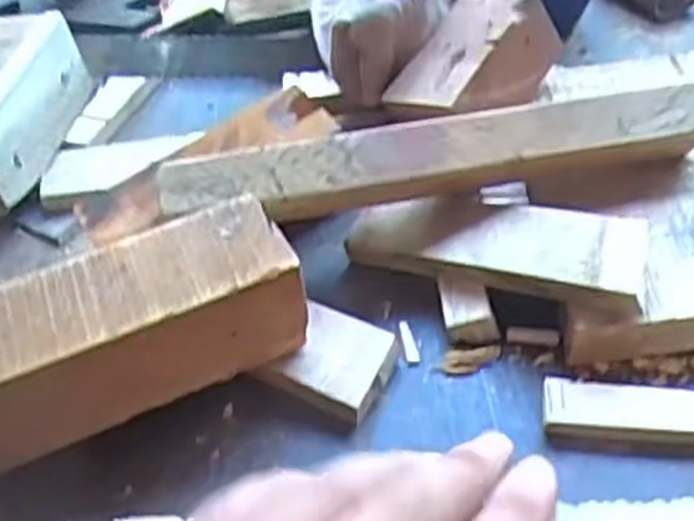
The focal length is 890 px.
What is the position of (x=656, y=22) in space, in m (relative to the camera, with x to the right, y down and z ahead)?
(0.162, -0.124, 0.463)

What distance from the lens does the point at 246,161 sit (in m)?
0.326

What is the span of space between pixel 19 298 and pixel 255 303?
0.250 ft

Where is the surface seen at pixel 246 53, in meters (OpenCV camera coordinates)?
(-0.052, -0.107, 0.460)

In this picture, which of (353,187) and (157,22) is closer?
(353,187)

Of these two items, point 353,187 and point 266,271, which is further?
point 353,187

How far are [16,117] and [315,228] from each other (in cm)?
13.5

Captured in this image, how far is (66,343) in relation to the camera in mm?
274

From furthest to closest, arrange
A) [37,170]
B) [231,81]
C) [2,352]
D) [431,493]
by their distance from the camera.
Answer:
[231,81] > [37,170] > [2,352] > [431,493]

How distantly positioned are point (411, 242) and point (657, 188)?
10.1 cm

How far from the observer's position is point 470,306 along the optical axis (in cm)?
32.2

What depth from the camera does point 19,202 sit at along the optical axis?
15.08 inches

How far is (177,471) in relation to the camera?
0.297m

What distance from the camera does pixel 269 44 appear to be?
18.11 inches

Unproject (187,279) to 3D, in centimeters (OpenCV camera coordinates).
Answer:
(-5.1, 0.6, 28.6)

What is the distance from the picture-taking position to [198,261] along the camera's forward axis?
0.291m

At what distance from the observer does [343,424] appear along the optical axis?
0.303 meters

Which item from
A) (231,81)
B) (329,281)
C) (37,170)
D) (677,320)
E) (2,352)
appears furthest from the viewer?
(231,81)

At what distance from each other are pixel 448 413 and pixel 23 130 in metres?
0.219

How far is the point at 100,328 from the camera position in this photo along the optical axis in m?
0.277

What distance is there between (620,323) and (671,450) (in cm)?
4.5

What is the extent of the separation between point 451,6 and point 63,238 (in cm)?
20.0

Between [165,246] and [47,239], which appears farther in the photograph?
[47,239]
